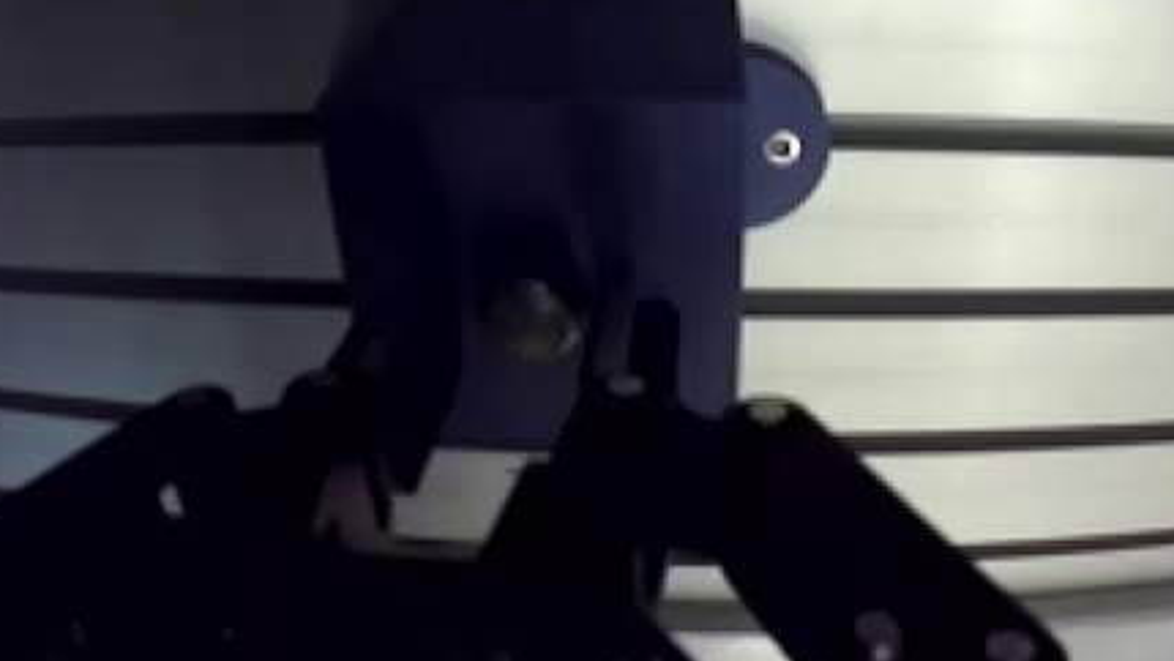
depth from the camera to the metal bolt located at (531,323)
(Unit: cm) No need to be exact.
approx. 18 cm

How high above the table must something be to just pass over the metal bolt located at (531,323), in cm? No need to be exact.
approx. 8 cm

